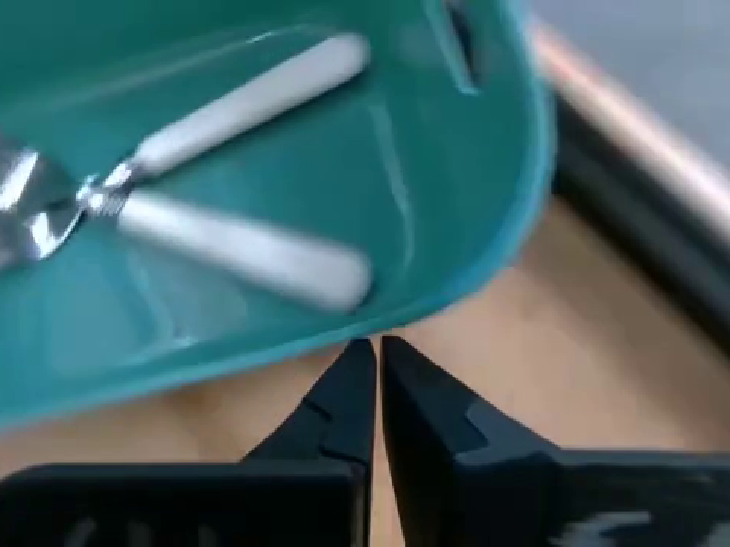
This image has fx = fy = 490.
Q1. Estimate the distance from the camera to point (548, 407).
A1. 151 millimeters

Q2. Okay, point (714, 383) versus point (676, 25): which one's closer to the camera?
A2. point (714, 383)

Q3. From the camera, how far is point (101, 231)?
A3. 166 millimeters

